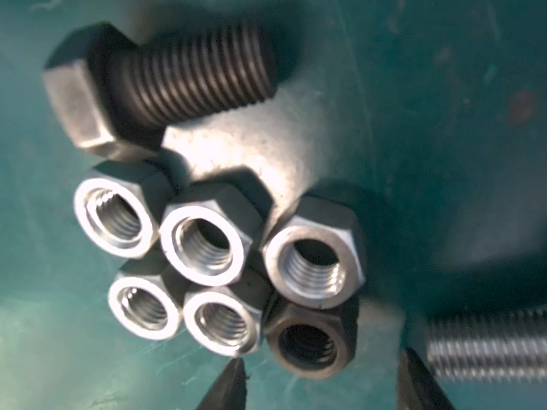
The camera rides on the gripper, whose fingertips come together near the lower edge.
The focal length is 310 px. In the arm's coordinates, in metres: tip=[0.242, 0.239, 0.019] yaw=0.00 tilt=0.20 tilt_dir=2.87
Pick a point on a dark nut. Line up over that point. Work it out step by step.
Dark nut: pixel (312, 338)
Going straight down, the gripper lands at: (326, 359)
Gap right in the picture ~ -0.004 m
Gap up in the picture ~ 0.017 m
Picture right, in the arm's axes = (cos(yaw), sin(yaw)) = (cos(0.00), sin(0.00)) = (1.000, 0.000)
Picture up, in the arm's axes = (-sin(yaw), cos(yaw)) = (0.000, 1.000)
Move = gap right * picture right + gap up * picture up = -0.004 * (1.000, 0.000) + 0.017 * (0.000, 1.000) = (-0.004, 0.017) m
Target = tip + move = (0.242, 0.239) + (-0.004, 0.017) = (0.238, 0.256) m
Length of the move = sqrt((-0.004)**2 + 0.017**2) = 0.017 m
Lined up to begin with (within 0.02 m)? 0.017 < 0.02, so yes
